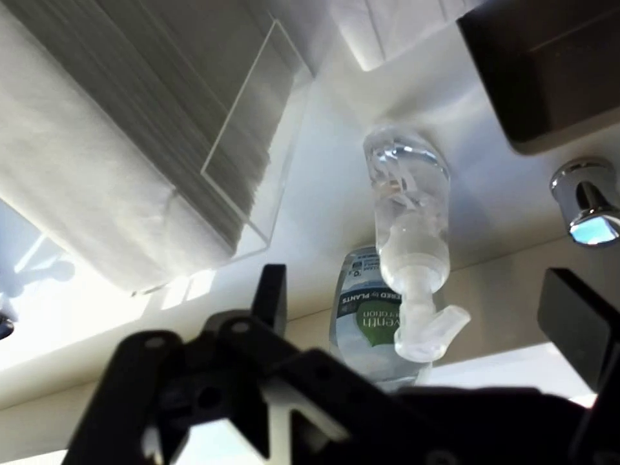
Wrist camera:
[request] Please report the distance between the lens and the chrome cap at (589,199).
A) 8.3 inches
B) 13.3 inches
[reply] B)
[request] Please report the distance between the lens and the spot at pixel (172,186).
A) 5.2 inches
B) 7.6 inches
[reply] B)
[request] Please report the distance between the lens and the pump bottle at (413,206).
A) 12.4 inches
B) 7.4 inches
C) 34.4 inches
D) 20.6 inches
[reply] A)
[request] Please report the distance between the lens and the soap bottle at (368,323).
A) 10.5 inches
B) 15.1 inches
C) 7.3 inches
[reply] B)
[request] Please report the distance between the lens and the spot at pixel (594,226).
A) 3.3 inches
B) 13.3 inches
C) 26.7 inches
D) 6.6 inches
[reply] B)
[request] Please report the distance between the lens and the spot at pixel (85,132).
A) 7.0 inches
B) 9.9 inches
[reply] A)
